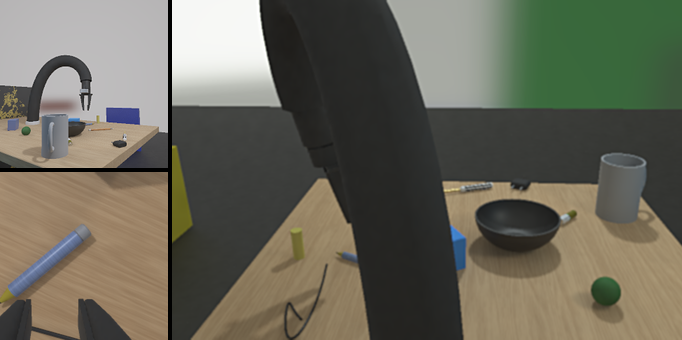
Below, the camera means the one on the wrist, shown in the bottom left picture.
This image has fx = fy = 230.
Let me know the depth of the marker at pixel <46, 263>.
Around 18.1 cm.
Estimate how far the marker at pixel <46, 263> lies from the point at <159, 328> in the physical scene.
Around 10.8 cm.
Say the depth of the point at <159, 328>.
Around 20.7 cm.
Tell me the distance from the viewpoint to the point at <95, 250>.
Around 19.7 cm.
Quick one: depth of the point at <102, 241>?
Around 19.7 cm.
